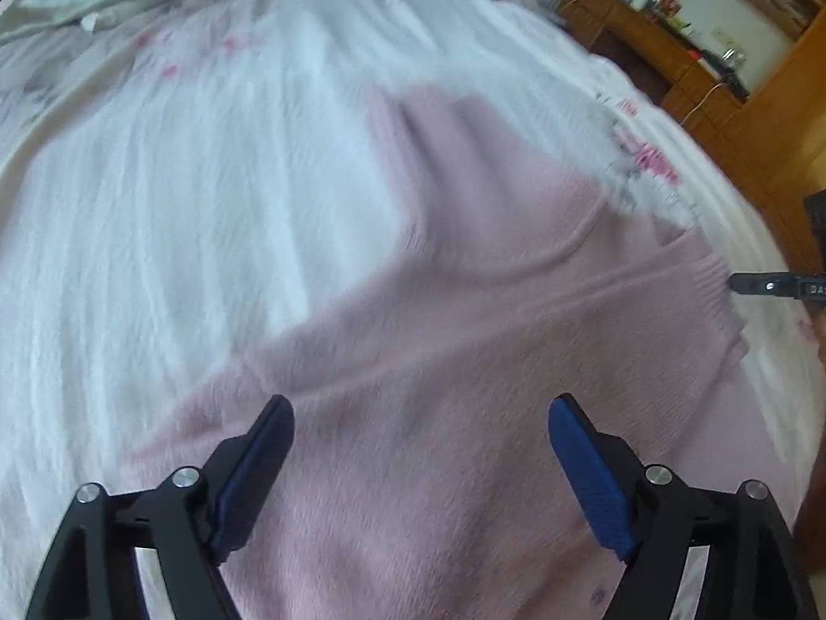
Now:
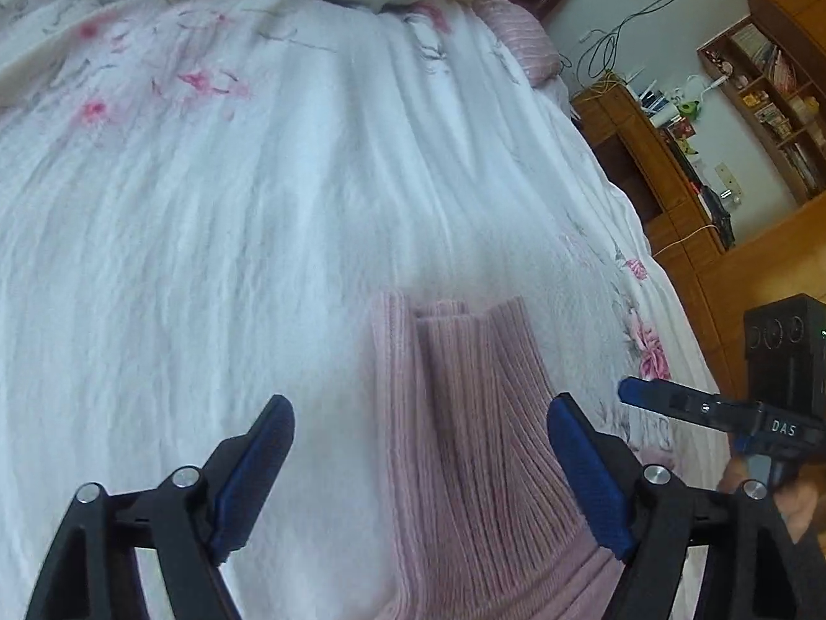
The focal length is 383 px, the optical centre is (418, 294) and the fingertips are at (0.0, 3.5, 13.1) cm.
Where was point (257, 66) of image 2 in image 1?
[262, 28]
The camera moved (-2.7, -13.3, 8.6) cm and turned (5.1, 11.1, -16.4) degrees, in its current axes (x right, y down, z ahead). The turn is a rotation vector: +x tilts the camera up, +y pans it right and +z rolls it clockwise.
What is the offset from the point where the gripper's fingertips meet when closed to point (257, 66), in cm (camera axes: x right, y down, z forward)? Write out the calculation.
In image 1: (262, 28)
Lens distortion: too large to triangulate
Depth by eye ~ 20.3 cm
Right of the camera ~ -10.7 cm
Down from the camera ~ -15.0 cm
Offset = (right, down, depth) - fingertips = (-10.7, -15.0, 20.3) - (0.0, 3.5, 13.1) = (-10.7, -18.5, 7.2) cm
If I closed now, would that point be between the fingertips? no
